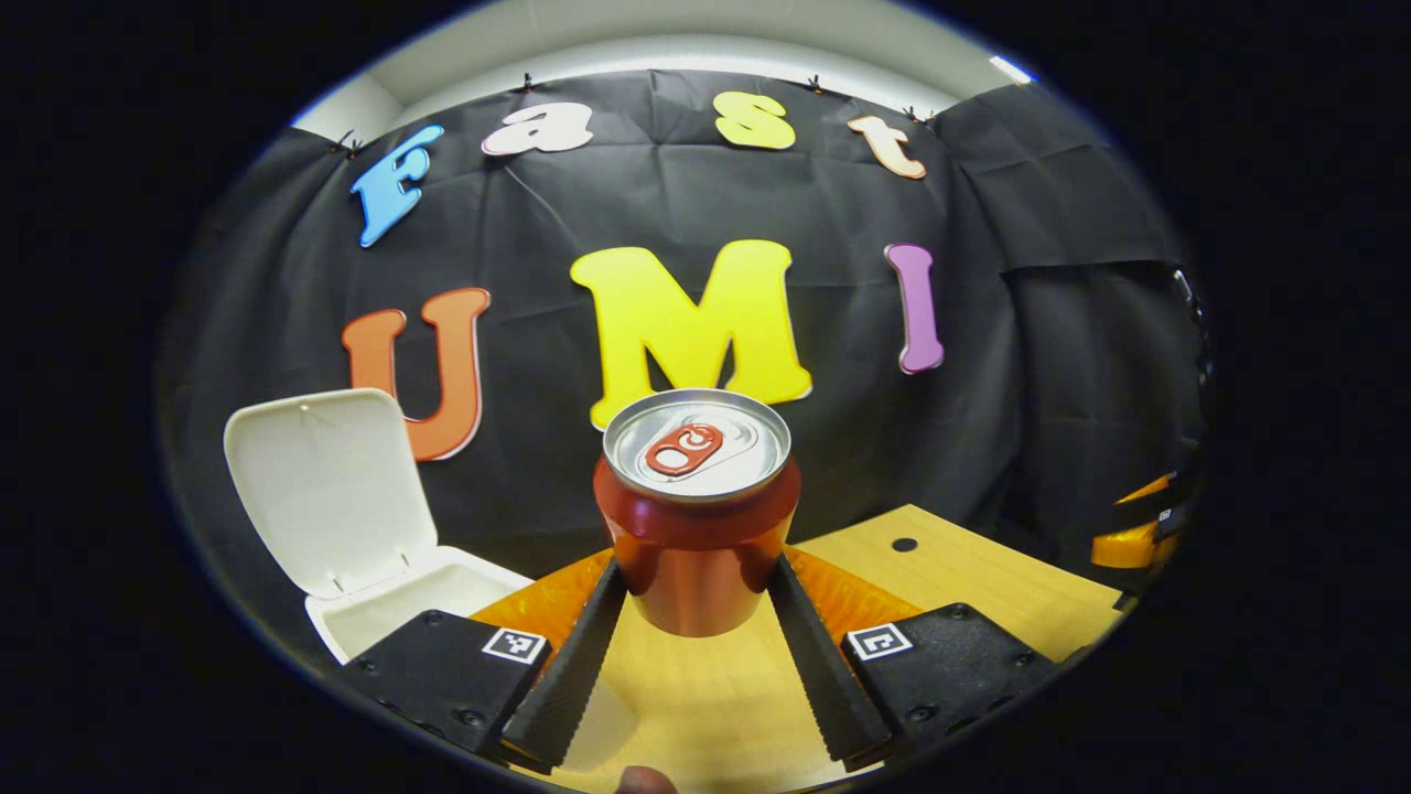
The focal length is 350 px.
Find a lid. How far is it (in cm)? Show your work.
Pixel: (698, 439)
Endpoints: (604, 445), (789, 445)
Size in the image = 789 − 604 = 185 px
Physical size ≈ 5.2 cm
Distance from the camera = focal length × physical size ÷ size in the image = 350 × 5.2 ÷ 185 = 9.8 cm
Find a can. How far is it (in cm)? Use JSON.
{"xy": [698, 483], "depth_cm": 8.5}
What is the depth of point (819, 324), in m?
0.55
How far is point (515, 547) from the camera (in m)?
0.48
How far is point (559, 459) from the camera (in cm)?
48.7
